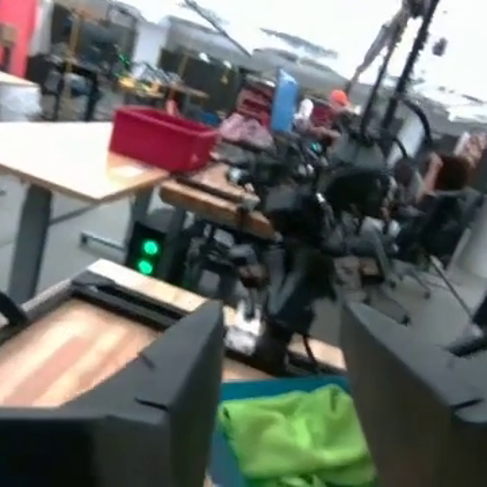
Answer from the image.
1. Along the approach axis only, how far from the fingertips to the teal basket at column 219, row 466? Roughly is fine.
I'd say 27 centimeters.
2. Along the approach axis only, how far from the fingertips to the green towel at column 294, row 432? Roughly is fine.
I'd say 31 centimeters.
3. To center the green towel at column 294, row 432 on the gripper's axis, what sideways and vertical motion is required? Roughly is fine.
It's 4 centimeters right and 32 centimeters down in the gripper's frame.
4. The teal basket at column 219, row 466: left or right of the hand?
Left, I think.
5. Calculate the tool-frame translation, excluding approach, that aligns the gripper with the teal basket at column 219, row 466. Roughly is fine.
The in-plane displacement from the gripper axis to the teal basket at column 219, row 466 amounts to 4 centimeters left and 33 centimeters down.
